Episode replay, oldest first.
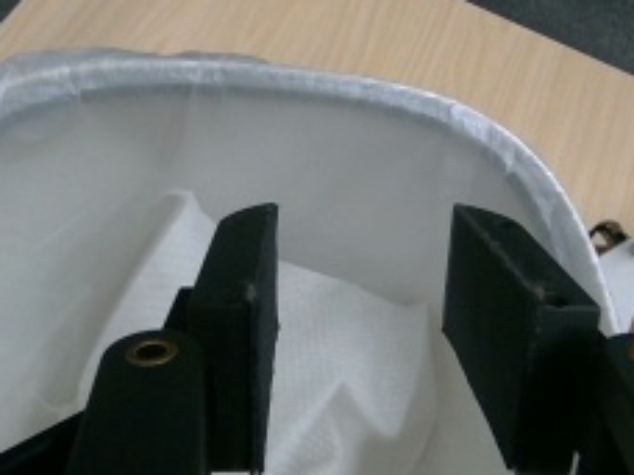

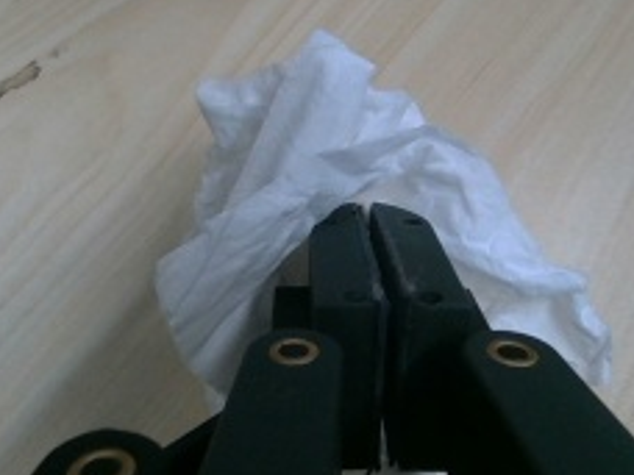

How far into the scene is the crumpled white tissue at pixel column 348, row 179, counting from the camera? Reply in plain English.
The camera depth at the crumpled white tissue at pixel column 348, row 179 is 4.7 inches.
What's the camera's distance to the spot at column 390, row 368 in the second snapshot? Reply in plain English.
Measured from the camera, the spot at column 390, row 368 in the second snapshot is 3.3 inches away.
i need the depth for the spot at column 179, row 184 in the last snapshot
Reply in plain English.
Along the camera's viewing axis, the spot at column 179, row 184 in the last snapshot is 6.2 inches out.
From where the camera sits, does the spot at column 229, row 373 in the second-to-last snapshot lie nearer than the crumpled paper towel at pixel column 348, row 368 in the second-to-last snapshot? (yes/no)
yes
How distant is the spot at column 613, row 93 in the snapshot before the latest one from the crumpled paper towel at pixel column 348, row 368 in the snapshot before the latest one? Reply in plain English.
The distance from the crumpled paper towel at pixel column 348, row 368 in the snapshot before the latest one to the spot at column 613, row 93 in the snapshot before the latest one is 15.0 inches.
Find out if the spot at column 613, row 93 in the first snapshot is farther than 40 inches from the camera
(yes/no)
no
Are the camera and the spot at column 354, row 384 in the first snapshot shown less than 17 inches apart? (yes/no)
yes
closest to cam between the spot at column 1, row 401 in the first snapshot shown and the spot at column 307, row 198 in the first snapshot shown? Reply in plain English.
Looking at the spot at column 1, row 401 in the first snapshot shown and the spot at column 307, row 198 in the first snapshot shown, the camera sits closer to the spot at column 1, row 401 in the first snapshot shown.
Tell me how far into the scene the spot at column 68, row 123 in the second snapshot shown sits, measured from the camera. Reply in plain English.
The distance between the lens and the spot at column 68, row 123 in the second snapshot shown is 6.2 inches.
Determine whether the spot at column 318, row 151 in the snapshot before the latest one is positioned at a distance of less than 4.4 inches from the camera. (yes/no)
no
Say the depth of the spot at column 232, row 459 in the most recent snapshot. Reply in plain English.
Looking through the camera, the spot at column 232, row 459 in the most recent snapshot is about 2.2 inches away.
